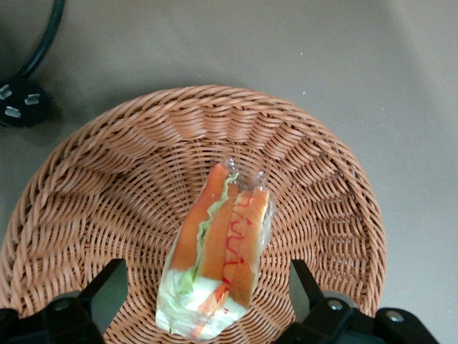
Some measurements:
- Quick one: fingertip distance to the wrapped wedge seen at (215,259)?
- 0.011 m
